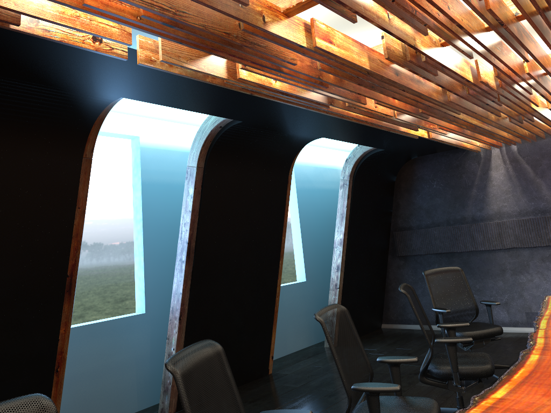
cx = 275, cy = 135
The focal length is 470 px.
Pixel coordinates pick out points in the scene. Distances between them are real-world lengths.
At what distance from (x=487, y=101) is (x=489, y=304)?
7.89 feet

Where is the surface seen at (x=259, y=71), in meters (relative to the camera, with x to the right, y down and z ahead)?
(-0.12, -0.47, 3.44)

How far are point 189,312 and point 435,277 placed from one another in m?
2.98

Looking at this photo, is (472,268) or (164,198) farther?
(472,268)

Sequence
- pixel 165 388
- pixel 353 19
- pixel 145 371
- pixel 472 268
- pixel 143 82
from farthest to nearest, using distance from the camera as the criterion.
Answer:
pixel 472 268 > pixel 145 371 > pixel 165 388 > pixel 143 82 > pixel 353 19

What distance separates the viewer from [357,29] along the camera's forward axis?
173 inches

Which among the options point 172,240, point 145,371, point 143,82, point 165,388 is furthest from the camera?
point 172,240

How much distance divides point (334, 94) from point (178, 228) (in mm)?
3394

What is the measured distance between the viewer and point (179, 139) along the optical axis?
6803 millimetres

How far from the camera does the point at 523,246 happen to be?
7.54m

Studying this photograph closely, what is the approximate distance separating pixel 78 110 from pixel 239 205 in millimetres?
2464

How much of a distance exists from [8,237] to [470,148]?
21.4 ft

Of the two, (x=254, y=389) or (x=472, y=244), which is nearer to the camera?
(x=254, y=389)

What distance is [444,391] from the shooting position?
5049 mm

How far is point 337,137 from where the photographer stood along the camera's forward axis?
6.36 m

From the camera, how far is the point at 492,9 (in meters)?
2.79

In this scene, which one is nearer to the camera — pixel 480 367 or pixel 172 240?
pixel 480 367

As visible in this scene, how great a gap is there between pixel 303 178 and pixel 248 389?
395 centimetres

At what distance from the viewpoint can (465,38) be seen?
3.22 m

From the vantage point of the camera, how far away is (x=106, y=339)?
5328 mm

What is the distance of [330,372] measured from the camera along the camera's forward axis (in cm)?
623

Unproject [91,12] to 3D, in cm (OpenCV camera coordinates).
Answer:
(-92, -62, 237)

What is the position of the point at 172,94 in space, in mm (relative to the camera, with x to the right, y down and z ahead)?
(-879, -355, 4046)
